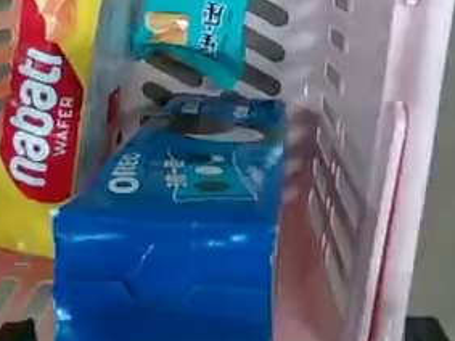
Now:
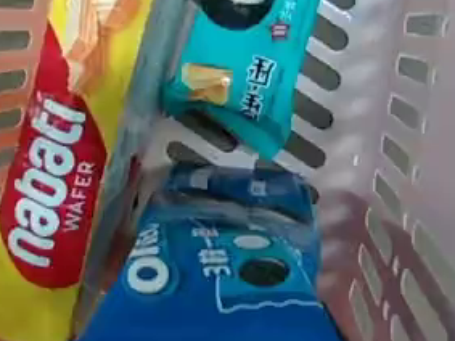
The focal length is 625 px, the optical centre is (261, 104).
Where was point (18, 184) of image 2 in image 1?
[13, 120]
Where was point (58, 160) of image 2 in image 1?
[43, 96]
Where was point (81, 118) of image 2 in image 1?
[58, 61]
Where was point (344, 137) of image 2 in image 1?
[295, 66]
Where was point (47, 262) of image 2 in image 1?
[43, 182]
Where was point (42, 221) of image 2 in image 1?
[35, 148]
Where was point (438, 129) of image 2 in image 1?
[354, 49]
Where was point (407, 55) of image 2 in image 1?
out of view
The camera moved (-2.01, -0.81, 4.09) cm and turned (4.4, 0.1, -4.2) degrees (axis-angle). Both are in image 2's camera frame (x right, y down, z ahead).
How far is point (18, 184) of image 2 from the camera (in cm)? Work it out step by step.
In image 1: (13, 120)
Lens distortion: small
Corrected for the turn = (13, 120) rotated by (-4.4, -0.1, 4.2) degrees = (9, 150)
Shift in y = 150 - 184 = -34 px
Pixels from centre = 150 - 104 = 46 px
Depth = (focal length · move down - pixels from centre · move ahead) / shift = (625 · (-0.81) - 46 · 4.09) / (-34) = (-506.25 - 188.14) / (-34) = -694.39 / (-34) = 20.4 cm
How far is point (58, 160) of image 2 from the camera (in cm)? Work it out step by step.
In image 1: (43, 96)
Lens distortion: small
Corrected for the turn = (43, 96) rotated by (-4.4, -0.1, 4.2) degrees = (41, 128)
Shift in y = 128 - 160 = -32 px
Pixels from centre = 128 - 104 = 24 px
Depth = (focal length · move down - pixels from centre · move ahead) / shift = (625 · (-0.81) - 24 · 4.09) / (-32) = (-506.25 - 98.16) / (-32) = -604.41 / (-32) = 18.9 cm
